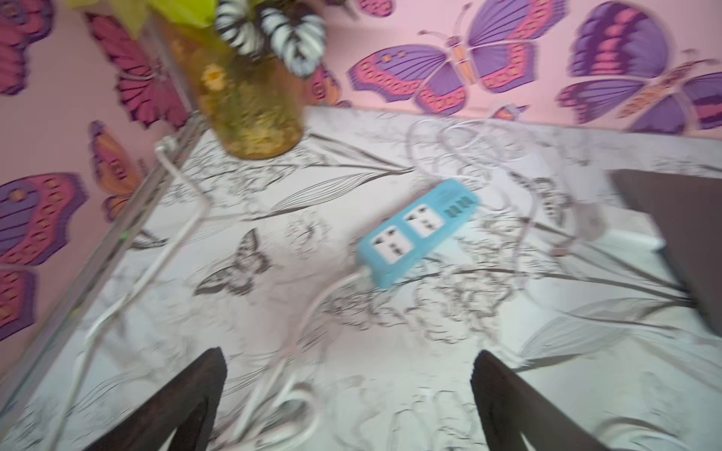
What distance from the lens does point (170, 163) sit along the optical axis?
36.6 centimetres

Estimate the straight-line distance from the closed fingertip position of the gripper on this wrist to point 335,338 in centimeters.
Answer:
15.8

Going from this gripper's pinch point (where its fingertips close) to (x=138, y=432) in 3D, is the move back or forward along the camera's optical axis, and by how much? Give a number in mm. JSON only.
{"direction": "back", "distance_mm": 36}

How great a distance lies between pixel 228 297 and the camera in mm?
263

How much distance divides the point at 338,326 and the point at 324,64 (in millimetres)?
400

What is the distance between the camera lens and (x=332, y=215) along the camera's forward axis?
1.059 ft

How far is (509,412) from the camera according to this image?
0.074 metres

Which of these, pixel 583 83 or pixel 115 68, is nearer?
pixel 115 68

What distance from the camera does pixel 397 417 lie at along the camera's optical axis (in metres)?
0.210

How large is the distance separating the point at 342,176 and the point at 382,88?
0.202 meters

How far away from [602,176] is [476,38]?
26.8 centimetres

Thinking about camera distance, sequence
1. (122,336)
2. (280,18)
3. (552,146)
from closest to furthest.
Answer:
(280,18) → (122,336) → (552,146)

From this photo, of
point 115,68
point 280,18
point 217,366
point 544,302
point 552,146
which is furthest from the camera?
point 552,146

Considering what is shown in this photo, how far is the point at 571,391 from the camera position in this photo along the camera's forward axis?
0.222 m

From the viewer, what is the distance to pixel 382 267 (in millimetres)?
251

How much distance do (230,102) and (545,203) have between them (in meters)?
0.424

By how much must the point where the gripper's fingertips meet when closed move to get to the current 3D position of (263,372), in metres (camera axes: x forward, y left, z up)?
(0.131, 0.076, -0.076)

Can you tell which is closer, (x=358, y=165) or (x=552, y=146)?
(x=358, y=165)

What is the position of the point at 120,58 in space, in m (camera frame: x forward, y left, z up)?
(0.349, 0.317, 0.213)

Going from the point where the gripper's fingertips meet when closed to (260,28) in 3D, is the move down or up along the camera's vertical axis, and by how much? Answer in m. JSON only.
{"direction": "up", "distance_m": 0.191}

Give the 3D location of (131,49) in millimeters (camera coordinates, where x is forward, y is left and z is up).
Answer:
(363, 313, 233)

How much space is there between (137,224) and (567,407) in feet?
1.589

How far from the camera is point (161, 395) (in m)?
0.071

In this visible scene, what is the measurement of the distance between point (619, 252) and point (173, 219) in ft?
1.780

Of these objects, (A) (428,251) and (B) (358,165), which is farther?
(B) (358,165)

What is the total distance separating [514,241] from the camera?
306 mm

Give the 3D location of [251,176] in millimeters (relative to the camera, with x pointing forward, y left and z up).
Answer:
(358, 138, 59)
